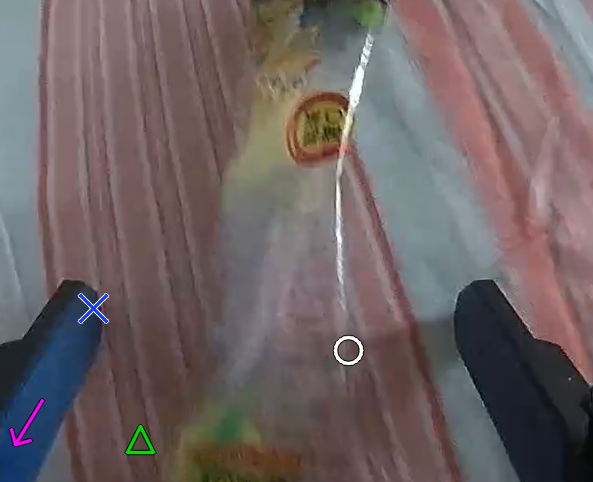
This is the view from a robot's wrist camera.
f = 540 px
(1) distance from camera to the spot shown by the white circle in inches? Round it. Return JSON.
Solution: {"answer_in": 5}
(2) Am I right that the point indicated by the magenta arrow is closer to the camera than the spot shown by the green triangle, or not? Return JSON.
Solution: {"answer": true}
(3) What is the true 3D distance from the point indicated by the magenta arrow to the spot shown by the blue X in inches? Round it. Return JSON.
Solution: {"answer_in": 2}
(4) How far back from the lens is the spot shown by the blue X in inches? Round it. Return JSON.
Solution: {"answer_in": 5}
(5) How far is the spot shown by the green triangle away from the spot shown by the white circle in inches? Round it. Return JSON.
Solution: {"answer_in": 2}
